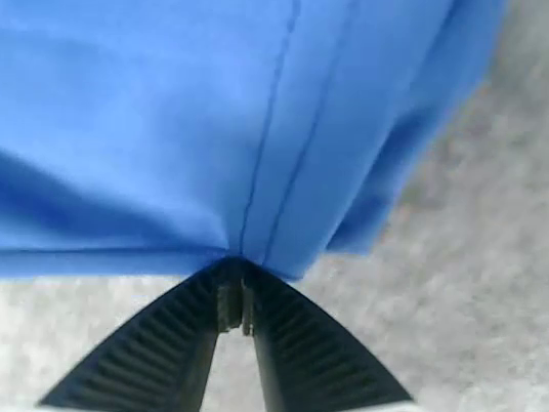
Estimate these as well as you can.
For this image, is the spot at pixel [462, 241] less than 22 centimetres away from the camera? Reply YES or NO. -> YES
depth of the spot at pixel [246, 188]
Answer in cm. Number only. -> 11.9
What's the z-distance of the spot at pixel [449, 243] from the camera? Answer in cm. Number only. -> 12.2
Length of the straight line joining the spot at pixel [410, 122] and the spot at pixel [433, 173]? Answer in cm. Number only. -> 1.7
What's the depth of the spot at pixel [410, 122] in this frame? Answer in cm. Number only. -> 9.9
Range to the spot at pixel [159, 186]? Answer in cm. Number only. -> 12.1
